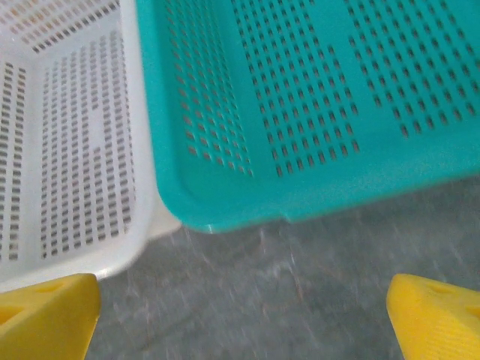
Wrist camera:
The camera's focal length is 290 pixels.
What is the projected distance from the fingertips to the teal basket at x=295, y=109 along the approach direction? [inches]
7.2

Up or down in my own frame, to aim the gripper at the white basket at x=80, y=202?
down

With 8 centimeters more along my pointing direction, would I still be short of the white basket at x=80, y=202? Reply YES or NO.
YES

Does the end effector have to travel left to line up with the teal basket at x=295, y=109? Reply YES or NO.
NO

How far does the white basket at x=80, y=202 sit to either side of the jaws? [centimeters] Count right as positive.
-17.0

